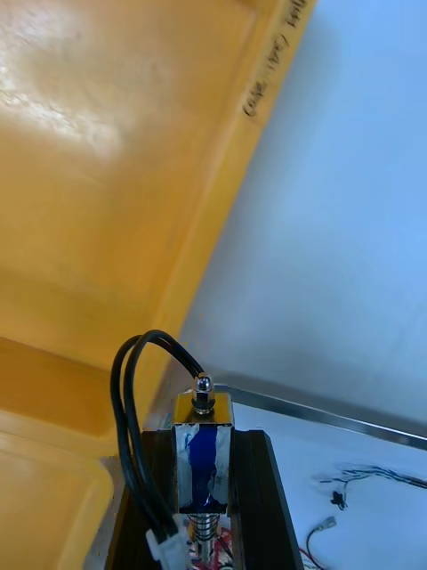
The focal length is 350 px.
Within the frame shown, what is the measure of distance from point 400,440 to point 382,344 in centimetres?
9.1

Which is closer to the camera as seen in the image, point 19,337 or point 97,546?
point 19,337

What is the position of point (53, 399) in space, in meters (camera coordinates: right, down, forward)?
(-0.098, 0.080, 0.225)

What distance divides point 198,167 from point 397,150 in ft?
0.462

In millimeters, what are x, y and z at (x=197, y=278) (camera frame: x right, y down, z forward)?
(-4, 1, 188)

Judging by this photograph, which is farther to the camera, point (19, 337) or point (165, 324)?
point (19, 337)

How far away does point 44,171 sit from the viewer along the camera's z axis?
230 mm

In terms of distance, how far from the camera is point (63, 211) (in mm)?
238

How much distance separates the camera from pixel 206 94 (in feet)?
0.739

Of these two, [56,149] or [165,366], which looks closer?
[165,366]

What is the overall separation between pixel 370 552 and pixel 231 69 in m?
0.448

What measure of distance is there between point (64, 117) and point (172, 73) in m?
0.074

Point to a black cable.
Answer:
(128,427)

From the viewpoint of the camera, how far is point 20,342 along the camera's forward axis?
26.1 cm

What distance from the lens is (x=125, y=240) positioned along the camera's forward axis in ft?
0.808

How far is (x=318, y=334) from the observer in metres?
0.277

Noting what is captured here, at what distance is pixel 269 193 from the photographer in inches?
9.67

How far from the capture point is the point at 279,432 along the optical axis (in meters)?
0.296
